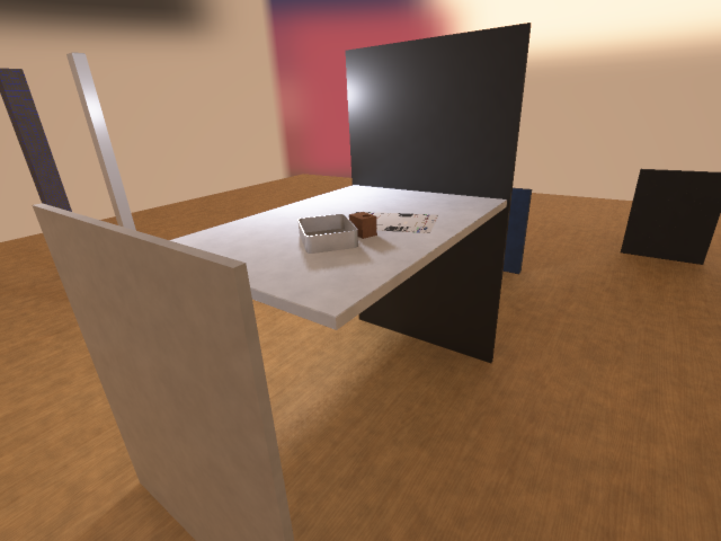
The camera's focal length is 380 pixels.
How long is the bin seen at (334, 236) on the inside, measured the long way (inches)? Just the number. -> 7.3
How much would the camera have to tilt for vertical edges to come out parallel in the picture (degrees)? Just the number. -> 23
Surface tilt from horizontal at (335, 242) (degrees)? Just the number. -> 90
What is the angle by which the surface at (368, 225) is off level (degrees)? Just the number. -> 90
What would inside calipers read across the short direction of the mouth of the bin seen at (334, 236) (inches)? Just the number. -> 5.5
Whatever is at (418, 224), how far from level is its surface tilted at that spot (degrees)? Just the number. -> 0
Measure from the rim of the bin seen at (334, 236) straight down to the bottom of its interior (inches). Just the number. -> 1.9
